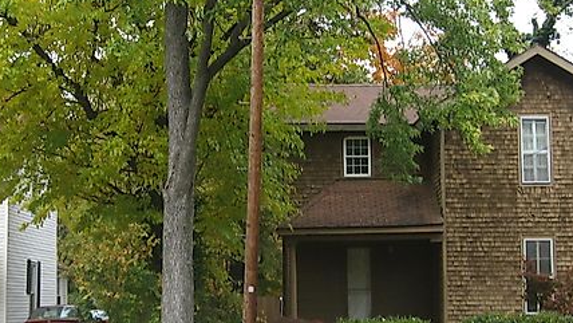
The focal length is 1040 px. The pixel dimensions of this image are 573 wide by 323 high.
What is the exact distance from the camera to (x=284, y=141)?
23056 mm

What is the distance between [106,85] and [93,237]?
432 centimetres

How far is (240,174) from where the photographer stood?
73.2ft

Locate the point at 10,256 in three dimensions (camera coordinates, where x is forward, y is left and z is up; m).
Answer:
(28.91, 7.80, -2.68)

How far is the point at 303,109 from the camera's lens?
22.6 meters

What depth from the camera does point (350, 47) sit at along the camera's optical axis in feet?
70.1

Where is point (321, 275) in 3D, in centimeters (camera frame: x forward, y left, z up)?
(2813, -94, -305)

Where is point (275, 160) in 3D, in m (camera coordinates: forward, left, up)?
(22.79, 0.25, 0.03)

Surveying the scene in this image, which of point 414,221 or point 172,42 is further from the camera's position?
point 414,221

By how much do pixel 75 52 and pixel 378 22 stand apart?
20.2ft

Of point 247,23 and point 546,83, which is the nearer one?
point 247,23

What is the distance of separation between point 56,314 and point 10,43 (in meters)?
10.3

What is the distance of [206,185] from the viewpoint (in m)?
22.9

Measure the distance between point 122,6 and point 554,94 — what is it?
1202 cm

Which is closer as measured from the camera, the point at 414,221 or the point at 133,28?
the point at 133,28

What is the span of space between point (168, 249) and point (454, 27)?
6.63 meters

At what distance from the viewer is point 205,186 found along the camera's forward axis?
75.3 feet

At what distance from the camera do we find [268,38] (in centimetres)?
2063

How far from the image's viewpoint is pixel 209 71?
65.5ft

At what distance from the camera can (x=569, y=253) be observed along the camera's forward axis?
26.3m

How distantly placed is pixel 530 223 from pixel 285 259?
611 centimetres
